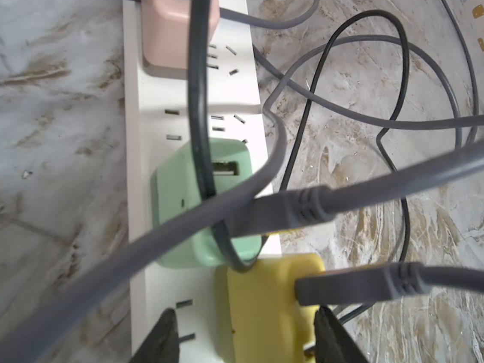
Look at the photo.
[request] If I crop a thin strip at a time from the left side, which of the grey plug near x=351, y=286 or the yellow adapter near x=266, y=337 stays in the picture longer?
[reply] the grey plug
[request] Which way should I push the yellow adapter near x=266, y=337 to get it closer to the grey plug near x=351, y=286: right or left, from the camera's view?
[reply] right
